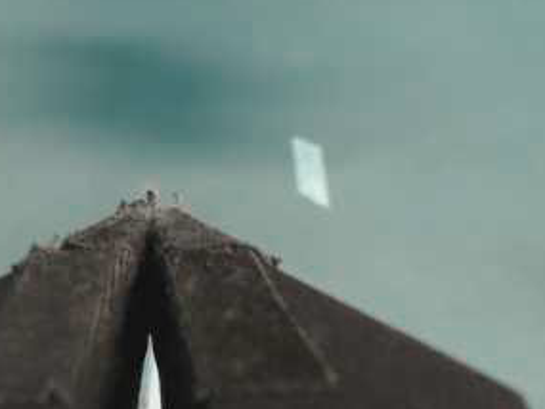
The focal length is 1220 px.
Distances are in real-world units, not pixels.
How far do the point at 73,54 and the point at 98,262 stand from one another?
1.700 feet

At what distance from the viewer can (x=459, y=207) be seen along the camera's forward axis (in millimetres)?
553

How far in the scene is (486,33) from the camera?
2.153 feet

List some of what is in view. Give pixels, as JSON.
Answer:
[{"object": "point", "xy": [152, 211]}]

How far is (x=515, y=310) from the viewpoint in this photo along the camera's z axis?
1.666 feet

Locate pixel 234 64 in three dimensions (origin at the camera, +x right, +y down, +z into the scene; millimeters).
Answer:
(-19, -71, 613)

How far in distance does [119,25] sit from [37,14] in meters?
0.044

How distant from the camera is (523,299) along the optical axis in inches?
20.21

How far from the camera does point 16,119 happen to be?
0.564 m

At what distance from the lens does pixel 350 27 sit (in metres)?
0.647

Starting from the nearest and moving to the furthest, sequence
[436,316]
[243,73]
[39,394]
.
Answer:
[39,394] < [436,316] < [243,73]

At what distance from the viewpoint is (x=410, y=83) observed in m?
0.618

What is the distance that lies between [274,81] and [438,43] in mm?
96

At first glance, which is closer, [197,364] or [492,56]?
[197,364]

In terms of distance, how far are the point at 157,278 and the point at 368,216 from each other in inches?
17.19

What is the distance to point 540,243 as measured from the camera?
540 mm

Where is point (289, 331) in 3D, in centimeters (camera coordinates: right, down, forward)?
(0.1, 0.9, 8.2)
